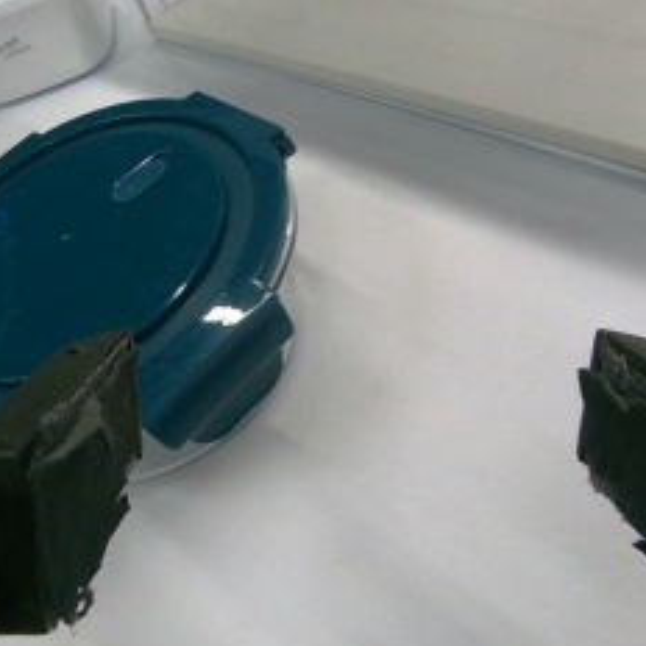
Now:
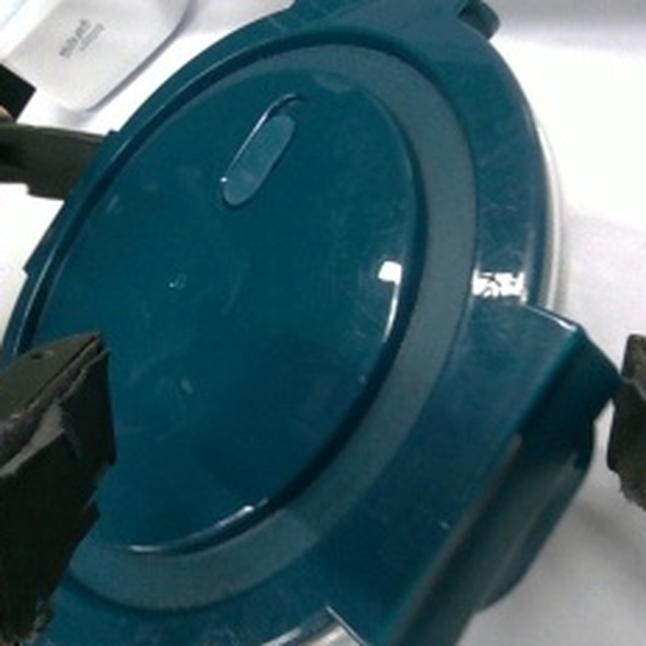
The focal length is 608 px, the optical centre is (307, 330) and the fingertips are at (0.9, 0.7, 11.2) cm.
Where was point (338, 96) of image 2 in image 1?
[197, 159]
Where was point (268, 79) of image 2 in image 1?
[159, 136]
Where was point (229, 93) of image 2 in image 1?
[132, 135]
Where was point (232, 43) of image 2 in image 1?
[141, 106]
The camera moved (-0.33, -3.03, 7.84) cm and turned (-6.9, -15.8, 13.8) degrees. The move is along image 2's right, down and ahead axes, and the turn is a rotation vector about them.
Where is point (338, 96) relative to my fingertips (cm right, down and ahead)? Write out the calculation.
Match in image 1: (197, 159)
Lens distortion: small, but the point shifts too little to triangulate reliably
Depth by eye: about 12.2 cm
Right of the camera = (x - centre x) * depth / focal length = (338 - 307) * 12.2 / 608 = 0.6 cm
Down from the camera = (y - centre y) * depth / focal length = (96 - 330) * 12.2 / 608 = -4.7 cm
From the fingertips = (right, down, depth) - fingertips = (0.6, -4.7, 12.2) - (0.9, 0.7, 11.2) = (-0.3, -5.4, 1.0) cm
Is that point where the fingertips would close? no
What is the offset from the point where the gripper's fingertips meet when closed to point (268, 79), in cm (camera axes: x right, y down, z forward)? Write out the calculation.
Match in image 1: (159, 136)
Lens distortion: small
Without the rotation = (159, 136) rotated by (6.9, 15.8, -13.8) degrees = (275, 83)
Parallax in x = 275 - 268 = 7 px, too small to triangulate
Depth by eye: about 13.0 cm
Right of the camera = (x - centre x) * depth / focal length = (268 - 307) * 13.0 / 608 = -0.8 cm
Down from the camera = (y - centre y) * depth / focal length = (79 - 330) * 13.0 / 608 = -5.4 cm
From the fingertips = (right, down, depth) - fingertips = (-0.8, -5.4, 13.0) - (0.9, 0.7, 11.2) = (-1.7, -6.1, 1.8) cm
Is that point where the fingertips would close? no
